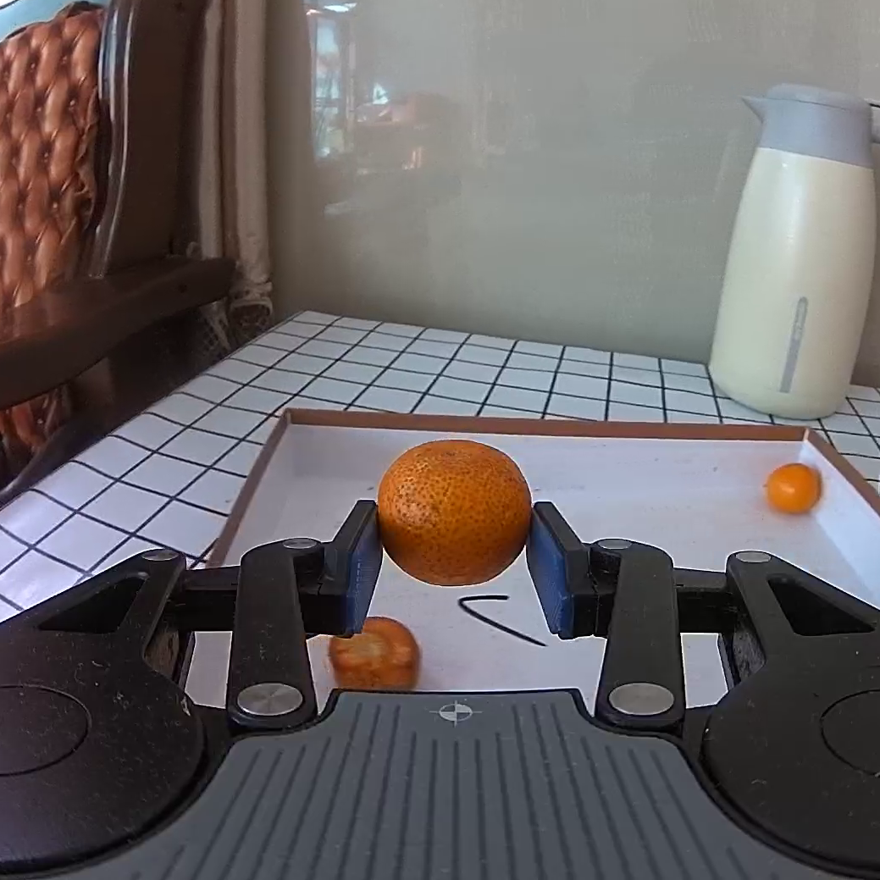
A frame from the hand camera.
Now find how far the white tray at <675, 488> is from the orange at <454, 503>.
(A) 29 cm (B) 18 cm
A
Looking at the orange at <454, 503>, how wide is it?
3 cm
What's the distance from my viewpoint to the white tray at <675, 488>?
(A) 19 cm (B) 152 cm (C) 38 cm (D) 76 cm
C
